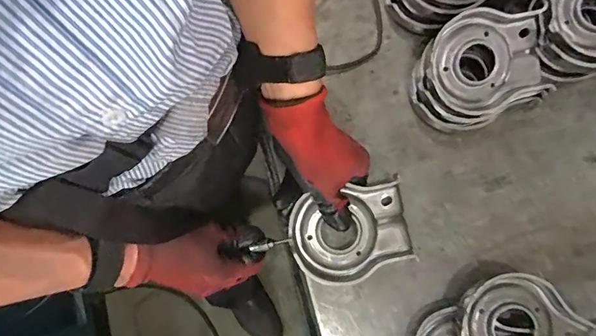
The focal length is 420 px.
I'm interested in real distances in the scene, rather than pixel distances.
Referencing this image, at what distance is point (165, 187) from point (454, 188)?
0.309m

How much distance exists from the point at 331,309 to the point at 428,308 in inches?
3.93

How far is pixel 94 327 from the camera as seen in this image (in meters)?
1.046

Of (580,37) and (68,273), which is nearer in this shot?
(68,273)

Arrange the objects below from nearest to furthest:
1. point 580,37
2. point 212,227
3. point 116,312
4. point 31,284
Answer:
1. point 31,284
2. point 212,227
3. point 580,37
4. point 116,312

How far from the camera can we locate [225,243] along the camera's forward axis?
16.67 inches

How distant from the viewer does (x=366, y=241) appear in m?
0.442

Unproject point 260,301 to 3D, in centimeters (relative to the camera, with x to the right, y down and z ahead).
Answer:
(-10.1, 35.3, 110.5)

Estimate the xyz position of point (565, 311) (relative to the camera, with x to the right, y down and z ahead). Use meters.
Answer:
(0.252, 0.136, 0.409)

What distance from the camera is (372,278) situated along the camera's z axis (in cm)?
44.8

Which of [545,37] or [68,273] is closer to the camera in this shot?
[68,273]

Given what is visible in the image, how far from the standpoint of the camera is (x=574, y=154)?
19.04 inches

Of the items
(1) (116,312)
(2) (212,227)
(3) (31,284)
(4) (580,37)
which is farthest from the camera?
(1) (116,312)

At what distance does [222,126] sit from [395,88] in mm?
234

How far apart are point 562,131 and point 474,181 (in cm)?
11.9

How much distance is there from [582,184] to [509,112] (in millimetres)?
108

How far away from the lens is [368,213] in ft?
1.469

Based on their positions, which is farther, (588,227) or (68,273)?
(588,227)

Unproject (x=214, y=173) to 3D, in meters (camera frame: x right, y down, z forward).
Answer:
(-0.081, 0.005, 0.402)

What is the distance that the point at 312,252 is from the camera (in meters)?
0.436

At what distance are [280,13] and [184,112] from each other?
0.099m

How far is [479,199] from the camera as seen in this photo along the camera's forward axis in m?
0.469

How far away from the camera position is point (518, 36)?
456 mm
